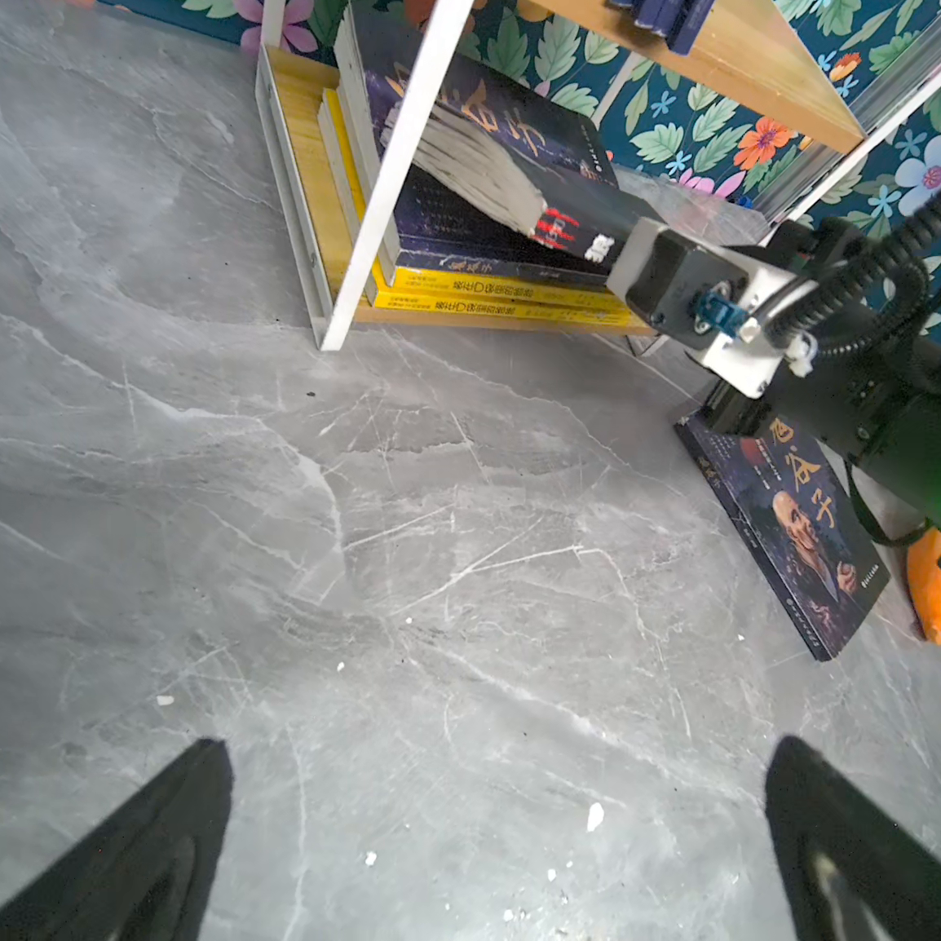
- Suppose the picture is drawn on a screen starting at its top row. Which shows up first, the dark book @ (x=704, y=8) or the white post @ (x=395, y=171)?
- the dark book
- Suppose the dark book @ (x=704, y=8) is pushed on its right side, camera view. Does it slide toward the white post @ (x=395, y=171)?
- yes
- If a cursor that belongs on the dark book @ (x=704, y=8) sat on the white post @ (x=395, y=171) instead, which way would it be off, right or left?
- left
